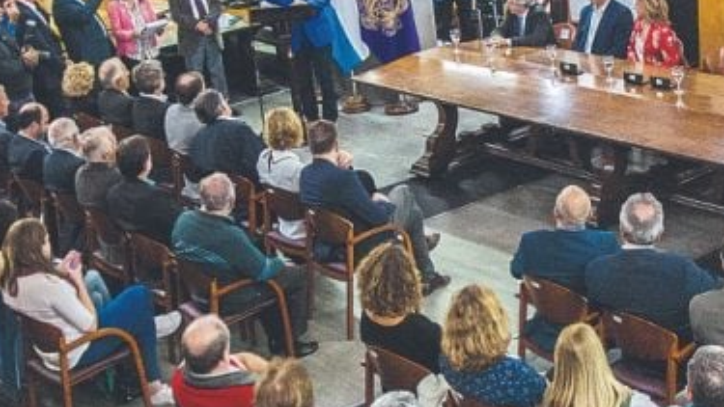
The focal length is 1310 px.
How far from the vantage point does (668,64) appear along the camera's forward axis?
8917 millimetres

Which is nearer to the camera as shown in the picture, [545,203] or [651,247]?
[651,247]

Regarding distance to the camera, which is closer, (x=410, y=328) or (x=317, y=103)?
(x=410, y=328)

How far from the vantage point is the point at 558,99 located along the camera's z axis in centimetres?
833

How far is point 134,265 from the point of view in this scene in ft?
23.4

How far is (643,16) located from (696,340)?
4.26m

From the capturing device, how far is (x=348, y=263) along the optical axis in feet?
22.3

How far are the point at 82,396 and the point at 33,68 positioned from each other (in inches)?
174

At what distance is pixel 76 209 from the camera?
7457mm

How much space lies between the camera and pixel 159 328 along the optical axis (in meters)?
6.54

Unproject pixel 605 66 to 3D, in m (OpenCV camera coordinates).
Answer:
(1.64, -0.92, 8.87)

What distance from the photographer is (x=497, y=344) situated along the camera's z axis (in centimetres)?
468

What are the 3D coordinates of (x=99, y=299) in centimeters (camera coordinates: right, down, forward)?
(-131, 48, 654)

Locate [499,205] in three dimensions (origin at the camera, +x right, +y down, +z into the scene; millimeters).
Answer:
(923, 14, 8847)

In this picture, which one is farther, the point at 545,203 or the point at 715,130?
the point at 545,203

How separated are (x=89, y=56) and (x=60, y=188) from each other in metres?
3.95

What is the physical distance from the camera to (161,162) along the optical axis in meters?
8.54

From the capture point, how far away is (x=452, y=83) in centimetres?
901

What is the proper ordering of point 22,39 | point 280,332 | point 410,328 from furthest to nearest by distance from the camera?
point 22,39, point 280,332, point 410,328

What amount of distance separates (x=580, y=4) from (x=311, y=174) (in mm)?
6367

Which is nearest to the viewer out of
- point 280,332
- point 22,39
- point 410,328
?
point 410,328

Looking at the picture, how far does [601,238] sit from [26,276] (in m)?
2.56

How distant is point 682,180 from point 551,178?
1013 mm
